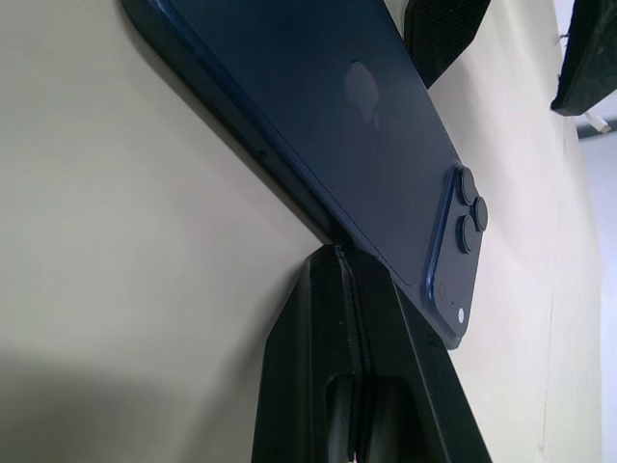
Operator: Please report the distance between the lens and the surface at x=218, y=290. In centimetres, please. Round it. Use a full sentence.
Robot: Relative to the camera, the surface at x=218, y=290 sits at a depth of 8 cm.
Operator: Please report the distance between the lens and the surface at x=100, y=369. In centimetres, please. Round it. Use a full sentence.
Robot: Relative to the camera, the surface at x=100, y=369 sits at a depth of 6 cm.
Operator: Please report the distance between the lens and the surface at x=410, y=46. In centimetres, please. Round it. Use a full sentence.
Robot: Relative to the camera, the surface at x=410, y=46 sits at a depth of 14 cm.
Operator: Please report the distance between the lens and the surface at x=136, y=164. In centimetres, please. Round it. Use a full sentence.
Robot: Relative to the camera, the surface at x=136, y=164 sits at a depth of 7 cm.
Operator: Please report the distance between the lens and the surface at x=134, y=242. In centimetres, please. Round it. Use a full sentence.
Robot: Relative to the camera, the surface at x=134, y=242 sits at a depth of 7 cm.
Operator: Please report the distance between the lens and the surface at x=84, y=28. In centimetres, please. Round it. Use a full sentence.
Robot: Relative to the camera, the surface at x=84, y=28 sits at a depth of 6 cm.
